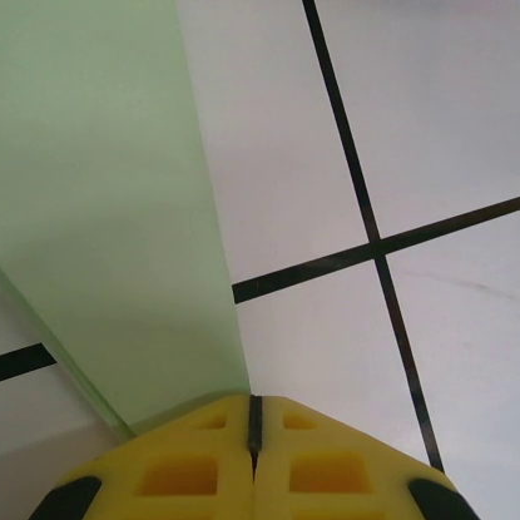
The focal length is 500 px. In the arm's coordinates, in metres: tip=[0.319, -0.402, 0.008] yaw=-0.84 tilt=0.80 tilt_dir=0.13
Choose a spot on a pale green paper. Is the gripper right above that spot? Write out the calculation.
Pale green paper: at (19, 70)
Going straight down, the gripper lands at: (243, 420)
Gap right in the picture ≈ -0.044 m
Gap up in the picture ≈ 0.060 m
Picture right, in the arm's axes = (cos(yaw), sin(yaw)) = (cos(-0.84), sin(-0.84)) = (0.667, -0.745)
Picture up, in the arm's axes = (-sin(yaw), cos(yaw)) = (0.745, 0.667)
Move = gap right * picture right + gap up * picture up = -0.044 * (0.667, -0.745) + 0.060 * (0.745, 0.667) = (0.015, 0.073) m
New position = tip + move = (0.319, -0.402) + (0.015, 0.073) = (0.334, -0.329) m
Distance to move = sqrt(0.015^2 + 0.073^2) = 0.075 m
Lined up (within 0.02 m)? 0.075 >= 0.02, so no
